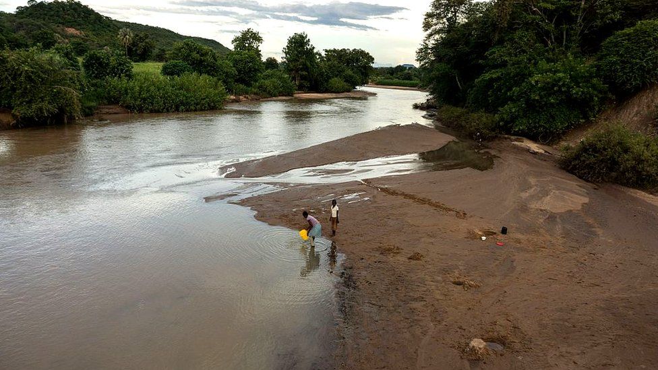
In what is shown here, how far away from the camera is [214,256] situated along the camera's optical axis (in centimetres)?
977

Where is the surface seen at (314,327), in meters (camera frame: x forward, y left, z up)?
(6.94, 0.27, -2.62)

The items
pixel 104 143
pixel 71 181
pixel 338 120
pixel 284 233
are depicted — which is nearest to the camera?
pixel 284 233

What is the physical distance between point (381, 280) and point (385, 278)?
133 millimetres

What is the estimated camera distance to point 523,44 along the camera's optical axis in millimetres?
25453

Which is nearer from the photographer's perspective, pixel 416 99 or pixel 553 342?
pixel 553 342

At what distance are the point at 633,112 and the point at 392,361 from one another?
71.8 feet

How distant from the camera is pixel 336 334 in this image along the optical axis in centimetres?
671

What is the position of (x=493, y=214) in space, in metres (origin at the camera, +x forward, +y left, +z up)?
(11.75, -5.09, -0.92)

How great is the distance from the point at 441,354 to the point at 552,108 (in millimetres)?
20895

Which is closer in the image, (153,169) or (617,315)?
(617,315)

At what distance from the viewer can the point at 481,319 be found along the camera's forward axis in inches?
269

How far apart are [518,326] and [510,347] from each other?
0.66 meters

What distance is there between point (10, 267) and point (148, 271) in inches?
127

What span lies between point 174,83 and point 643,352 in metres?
42.9

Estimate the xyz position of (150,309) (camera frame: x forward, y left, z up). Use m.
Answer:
(7.52, 3.54, -2.46)

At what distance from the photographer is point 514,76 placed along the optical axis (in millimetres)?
24688

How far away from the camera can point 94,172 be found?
1661cm

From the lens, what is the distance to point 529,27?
26.9m

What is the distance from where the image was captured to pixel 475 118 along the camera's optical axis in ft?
88.8

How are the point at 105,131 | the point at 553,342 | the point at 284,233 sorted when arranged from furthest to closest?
the point at 105,131 > the point at 284,233 > the point at 553,342

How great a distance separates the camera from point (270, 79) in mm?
64250

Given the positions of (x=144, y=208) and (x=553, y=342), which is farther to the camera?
(x=144, y=208)
